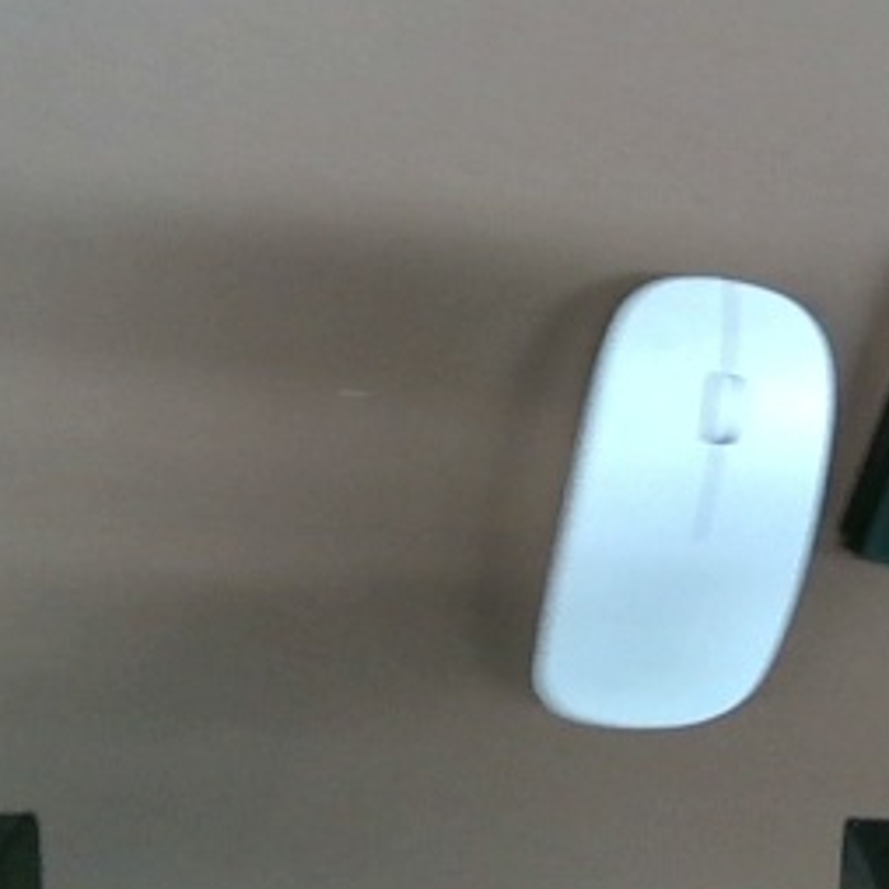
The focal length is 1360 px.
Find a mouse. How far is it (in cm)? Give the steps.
Position in the image: (684, 498)
Endpoints: (642, 729), (741, 285)
Size in the image = sqrt((741 - 642)^2 + (729 - 285)^2) = 455 px
Real size ≈ 11.3 cm
Distance from the camera = focal length * real size / size in the image = 1360 * 11.3 / 455 = 33.8 cm
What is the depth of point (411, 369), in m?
0.31
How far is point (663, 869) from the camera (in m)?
0.36
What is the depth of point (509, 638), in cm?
33.5
